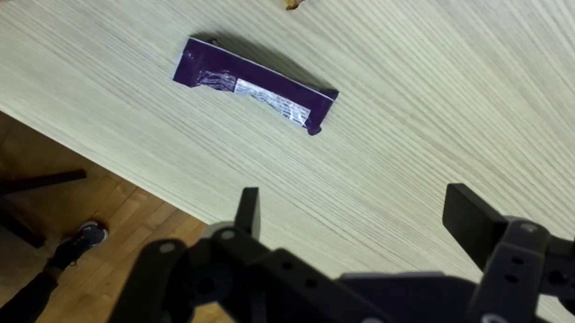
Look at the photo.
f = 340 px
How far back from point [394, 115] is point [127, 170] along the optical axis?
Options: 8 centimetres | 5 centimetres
5 centimetres
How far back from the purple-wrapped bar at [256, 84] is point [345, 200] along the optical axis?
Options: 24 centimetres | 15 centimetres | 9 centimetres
9 centimetres
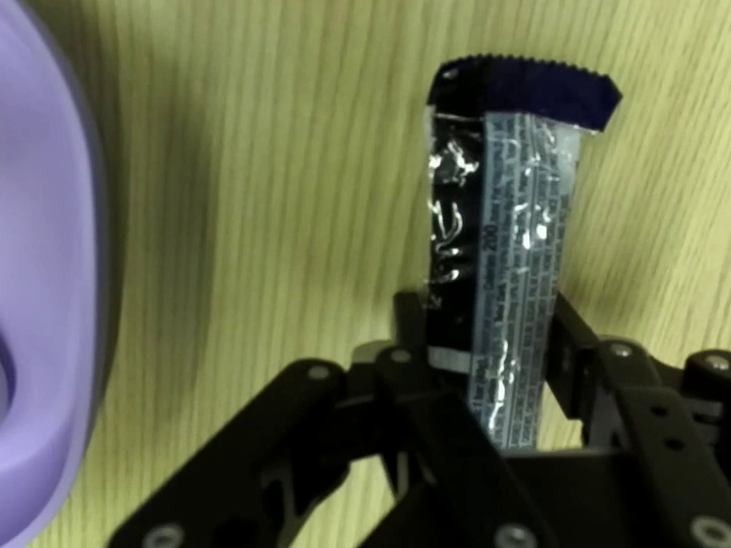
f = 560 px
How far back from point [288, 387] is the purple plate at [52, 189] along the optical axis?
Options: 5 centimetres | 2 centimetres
5 centimetres
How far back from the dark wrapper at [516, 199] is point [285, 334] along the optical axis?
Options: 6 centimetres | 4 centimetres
4 centimetres
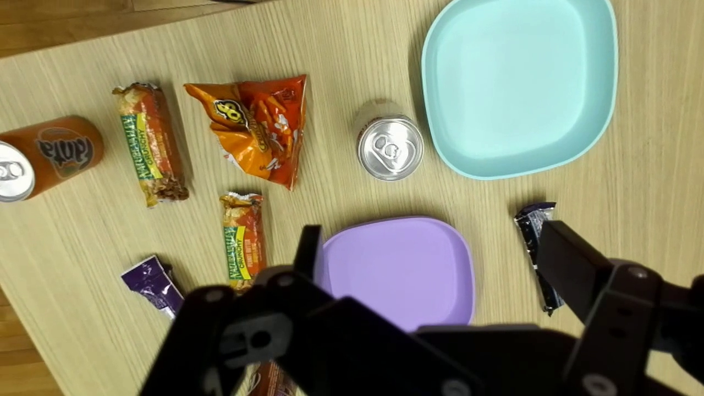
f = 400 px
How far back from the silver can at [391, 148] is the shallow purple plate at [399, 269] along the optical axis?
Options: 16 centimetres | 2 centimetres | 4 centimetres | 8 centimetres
16 centimetres
